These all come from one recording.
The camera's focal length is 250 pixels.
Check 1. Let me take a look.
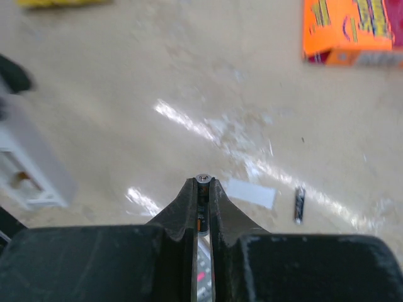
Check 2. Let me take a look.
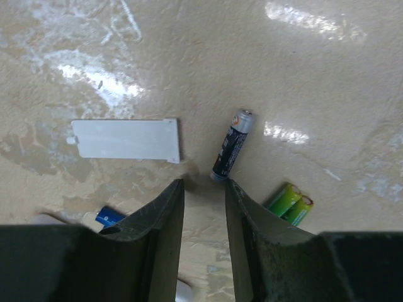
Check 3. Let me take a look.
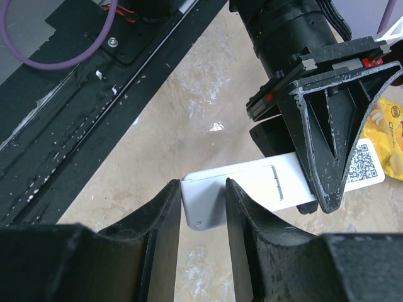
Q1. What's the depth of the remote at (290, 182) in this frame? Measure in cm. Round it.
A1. 16

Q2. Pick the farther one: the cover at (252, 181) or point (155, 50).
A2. point (155, 50)

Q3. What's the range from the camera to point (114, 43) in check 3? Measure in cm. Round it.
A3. 34

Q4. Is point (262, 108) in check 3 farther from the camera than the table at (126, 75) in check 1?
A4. nope

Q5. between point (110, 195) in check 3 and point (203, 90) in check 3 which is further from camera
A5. point (203, 90) in check 3

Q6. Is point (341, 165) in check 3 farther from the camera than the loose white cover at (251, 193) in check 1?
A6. nope

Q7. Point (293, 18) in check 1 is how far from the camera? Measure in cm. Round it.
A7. 34

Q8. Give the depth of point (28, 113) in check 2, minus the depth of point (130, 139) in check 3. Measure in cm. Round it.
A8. -21

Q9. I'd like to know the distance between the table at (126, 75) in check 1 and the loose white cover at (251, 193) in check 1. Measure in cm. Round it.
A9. 25

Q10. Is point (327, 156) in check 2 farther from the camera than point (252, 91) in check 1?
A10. nope

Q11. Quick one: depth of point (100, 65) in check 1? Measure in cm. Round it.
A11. 38

